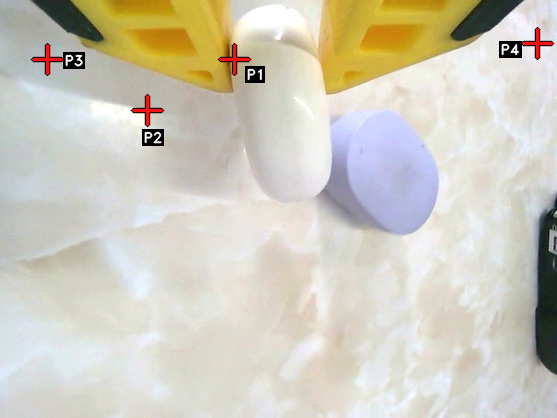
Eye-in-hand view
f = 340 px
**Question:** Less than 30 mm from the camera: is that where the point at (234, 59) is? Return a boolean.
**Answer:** False

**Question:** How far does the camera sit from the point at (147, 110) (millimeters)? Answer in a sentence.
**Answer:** Relative to the camera, the point at (147, 110) sits at a depth of 110 mm.

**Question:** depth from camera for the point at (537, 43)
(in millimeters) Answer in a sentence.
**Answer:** The point at (537, 43) has a depth from the camera of 223 mm.

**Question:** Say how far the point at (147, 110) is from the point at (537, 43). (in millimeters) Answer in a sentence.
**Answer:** Going straight from the point at (147, 110) to the point at (537, 43) covers 253 mm.

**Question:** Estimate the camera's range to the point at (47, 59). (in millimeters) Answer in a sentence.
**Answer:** In this image, the depth of the point at (47, 59) is roughly 95 mm.

